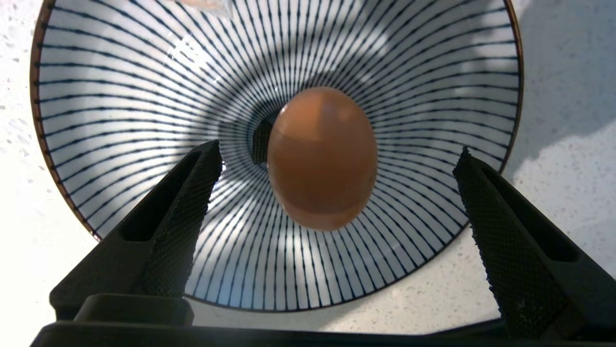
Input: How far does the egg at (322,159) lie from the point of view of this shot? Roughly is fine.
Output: Somewhere near 109mm.
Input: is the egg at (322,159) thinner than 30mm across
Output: No.
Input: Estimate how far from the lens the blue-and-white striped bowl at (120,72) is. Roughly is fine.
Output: Somewhere near 118mm.
